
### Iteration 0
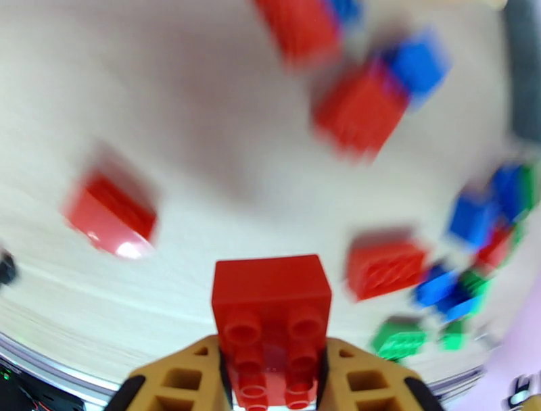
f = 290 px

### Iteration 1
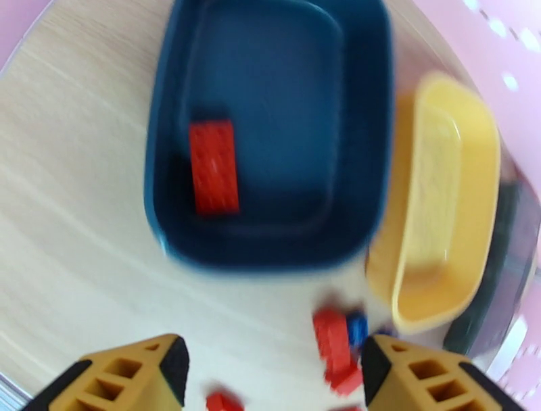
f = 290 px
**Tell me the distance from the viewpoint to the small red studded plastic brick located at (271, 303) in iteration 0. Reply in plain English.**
The photo places the small red studded plastic brick located at (271, 303) in iteration 0 at a depth of 7.0 cm.

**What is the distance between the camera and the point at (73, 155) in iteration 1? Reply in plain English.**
The point at (73, 155) in iteration 1 has a depth from the camera of 18.2 cm.

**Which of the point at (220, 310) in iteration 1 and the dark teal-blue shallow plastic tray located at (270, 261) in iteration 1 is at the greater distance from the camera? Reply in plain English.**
Between the point at (220, 310) in iteration 1 and the dark teal-blue shallow plastic tray located at (270, 261) in iteration 1, the more distant from the lens is the point at (220, 310) in iteration 1.

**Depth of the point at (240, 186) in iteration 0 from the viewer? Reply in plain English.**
Relative to the camera, the point at (240, 186) in iteration 0 sits at a depth of 15.7 cm.

